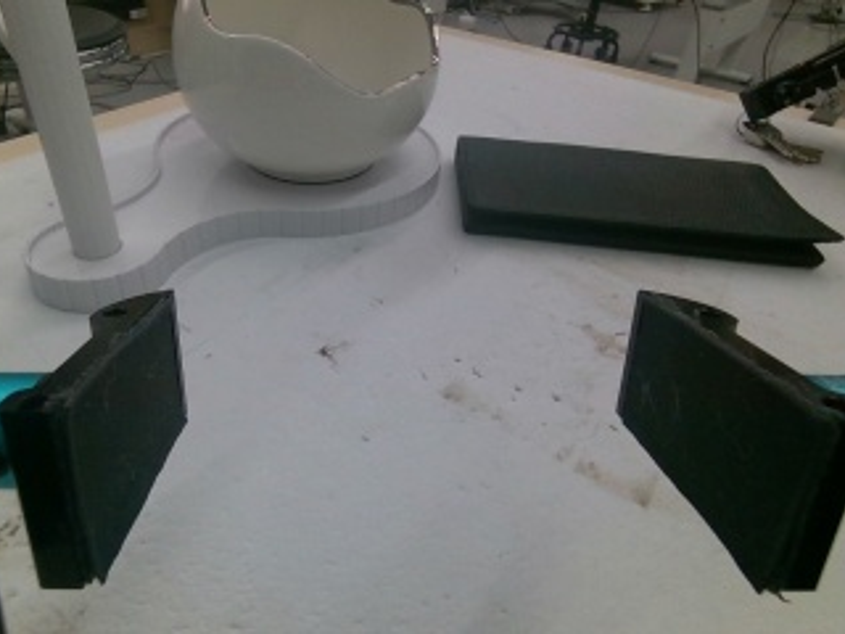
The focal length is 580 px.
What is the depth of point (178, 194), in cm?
29.2
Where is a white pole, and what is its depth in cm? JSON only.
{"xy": [80, 191], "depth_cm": 22.7}
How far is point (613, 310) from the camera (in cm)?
25.8
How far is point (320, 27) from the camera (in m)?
0.334
